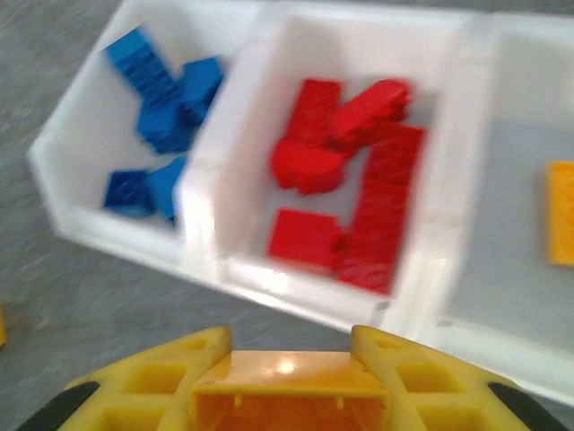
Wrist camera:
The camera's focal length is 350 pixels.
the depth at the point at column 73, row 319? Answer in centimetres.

25.6 cm

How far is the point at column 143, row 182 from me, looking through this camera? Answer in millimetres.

258 mm

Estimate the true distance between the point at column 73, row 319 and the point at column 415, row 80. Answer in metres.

0.297 m

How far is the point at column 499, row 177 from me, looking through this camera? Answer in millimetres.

232 mm

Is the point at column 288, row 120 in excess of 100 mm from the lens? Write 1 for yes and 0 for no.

1

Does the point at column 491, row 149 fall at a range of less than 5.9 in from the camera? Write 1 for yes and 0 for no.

0

